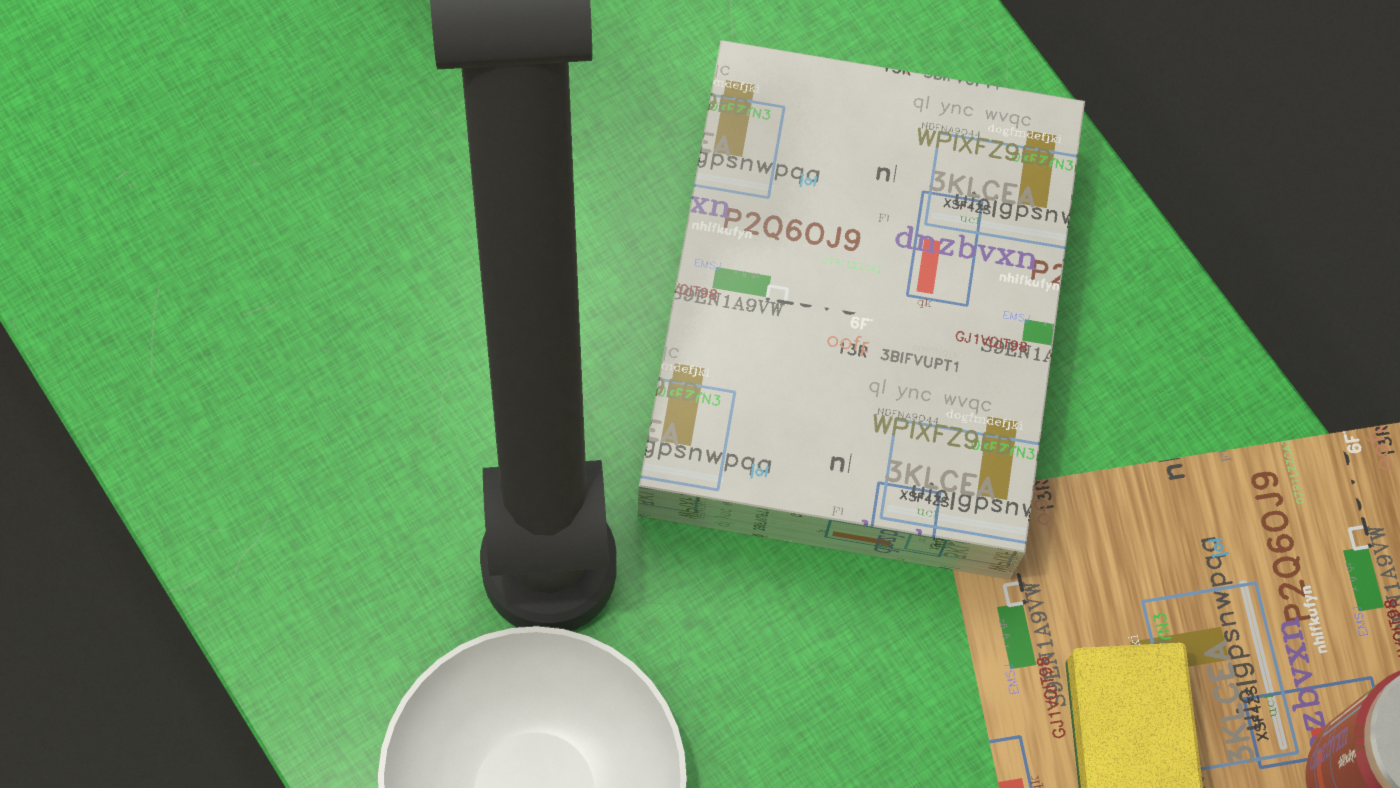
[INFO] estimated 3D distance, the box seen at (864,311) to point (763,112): 13 centimetres
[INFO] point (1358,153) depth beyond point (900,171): 78 centimetres
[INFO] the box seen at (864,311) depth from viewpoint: 143 centimetres
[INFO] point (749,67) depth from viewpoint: 148 centimetres
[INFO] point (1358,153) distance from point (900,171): 90 centimetres
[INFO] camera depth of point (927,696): 143 centimetres
